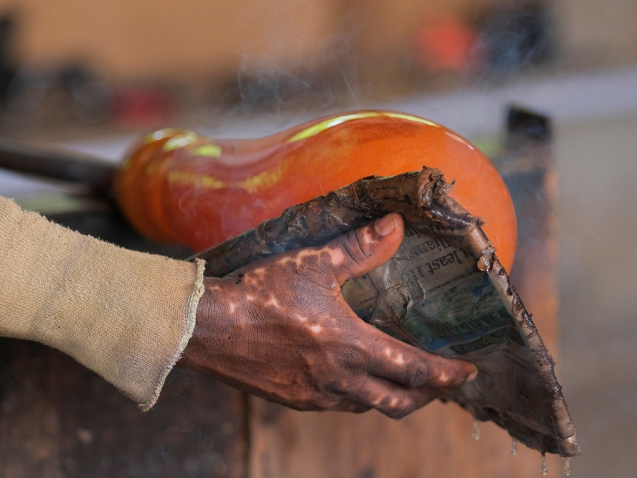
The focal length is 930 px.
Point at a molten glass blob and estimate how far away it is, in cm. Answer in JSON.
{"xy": [295, 174], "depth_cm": 62.2}
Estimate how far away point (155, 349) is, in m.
0.560
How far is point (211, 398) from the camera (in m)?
0.809
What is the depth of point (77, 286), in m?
0.563
